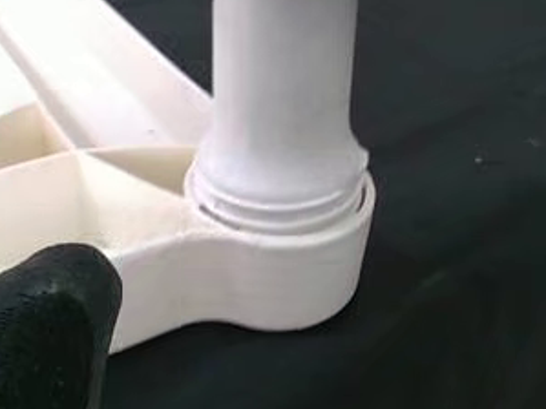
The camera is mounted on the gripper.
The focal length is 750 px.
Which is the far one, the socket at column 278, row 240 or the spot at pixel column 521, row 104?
the spot at pixel column 521, row 104
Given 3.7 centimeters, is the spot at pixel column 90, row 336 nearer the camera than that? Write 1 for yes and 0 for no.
0
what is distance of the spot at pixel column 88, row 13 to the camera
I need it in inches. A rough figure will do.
14 inches
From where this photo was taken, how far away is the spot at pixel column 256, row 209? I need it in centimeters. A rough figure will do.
22 centimeters
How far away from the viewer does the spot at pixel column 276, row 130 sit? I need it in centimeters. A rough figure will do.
21 centimeters
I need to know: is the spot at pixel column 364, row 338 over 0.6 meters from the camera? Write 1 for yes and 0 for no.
0
